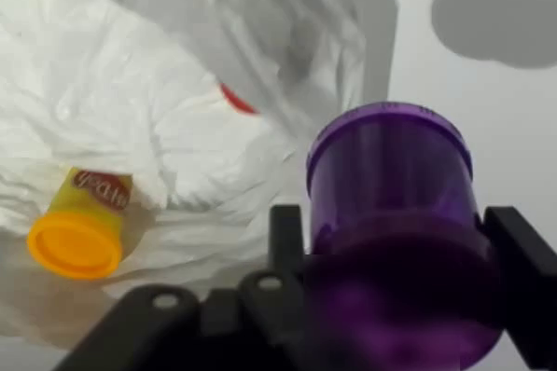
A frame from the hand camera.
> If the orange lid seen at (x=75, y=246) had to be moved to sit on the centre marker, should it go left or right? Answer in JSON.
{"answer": "right"}
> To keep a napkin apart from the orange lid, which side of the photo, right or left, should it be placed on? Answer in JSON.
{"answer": "right"}
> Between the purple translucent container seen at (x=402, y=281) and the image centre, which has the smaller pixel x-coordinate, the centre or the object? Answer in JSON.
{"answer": "the centre"}
